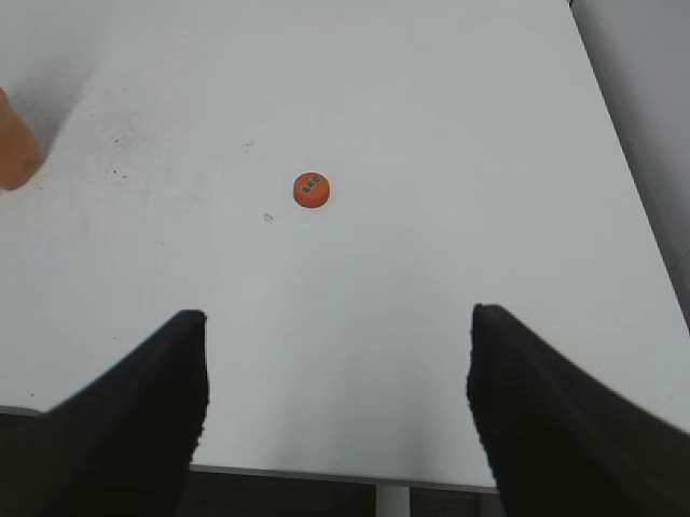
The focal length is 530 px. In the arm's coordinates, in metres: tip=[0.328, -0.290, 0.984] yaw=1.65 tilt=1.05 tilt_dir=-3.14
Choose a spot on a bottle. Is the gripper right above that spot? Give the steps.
Bottle: at (19, 155)
Going straight down, the gripper lands at: (291, 510)
Gap right in the image ≈ -0.212 m
Gap up in the image ≈ 0.240 m
Image right, in the arm's axes = (cos(yaw), sin(yaw)) = (cos(1.65), sin(1.65)) = (-0.079, 0.997)
Image up, in the arm's axes = (-sin(yaw), cos(yaw)) = (-0.997, -0.079)
Move = gap right × image right + gap up × image up = -0.212 × (-0.079, 0.997) + 0.240 × (-0.997, -0.079) = (-0.223, -0.230) m
New position = tip + move = (0.328, -0.290) + (-0.223, -0.230) = (0.105, -0.520) m
Distance to move = √((-0.223)² + (-0.230)²) = 0.320 m
Lined up (within 0.02 m)? 0.320 ≥ 0.02, so no
